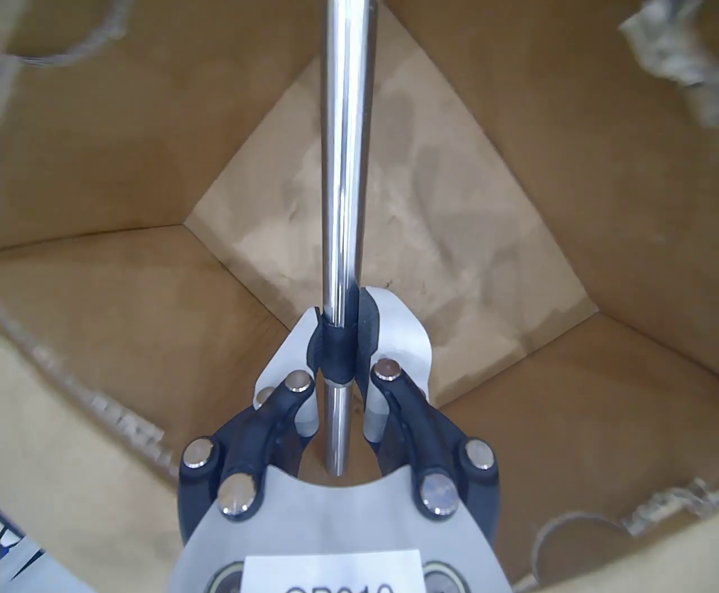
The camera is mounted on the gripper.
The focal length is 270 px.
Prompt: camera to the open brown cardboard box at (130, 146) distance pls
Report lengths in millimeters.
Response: Its depth is about 125 millimeters.

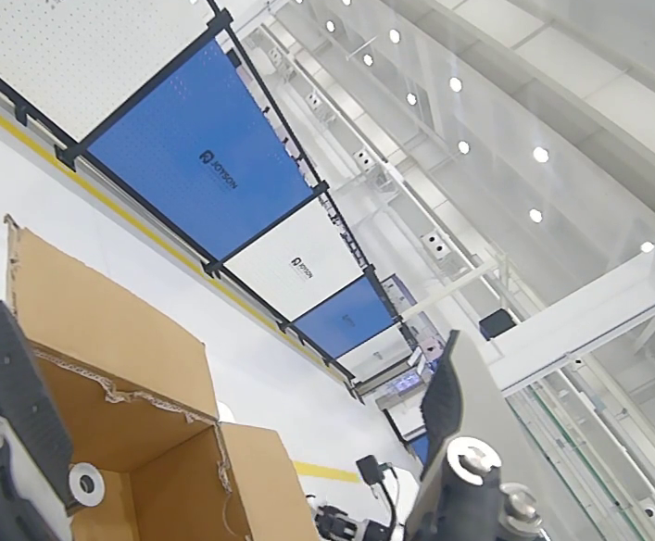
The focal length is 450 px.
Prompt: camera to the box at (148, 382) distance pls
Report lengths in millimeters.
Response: Its depth is about 437 millimeters.

